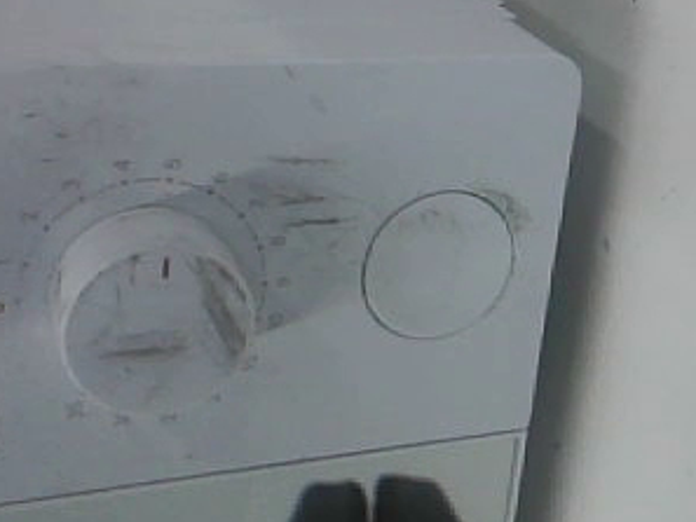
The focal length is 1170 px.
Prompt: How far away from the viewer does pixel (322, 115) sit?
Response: 229 mm

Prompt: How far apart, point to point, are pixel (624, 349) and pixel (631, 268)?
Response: 20 mm

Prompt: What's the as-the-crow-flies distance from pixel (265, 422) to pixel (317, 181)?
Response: 57 mm

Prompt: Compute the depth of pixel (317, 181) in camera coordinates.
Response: 235 mm

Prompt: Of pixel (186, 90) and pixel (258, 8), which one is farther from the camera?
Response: pixel (258, 8)

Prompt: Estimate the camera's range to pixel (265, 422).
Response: 256 mm

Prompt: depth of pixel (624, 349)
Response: 271 mm

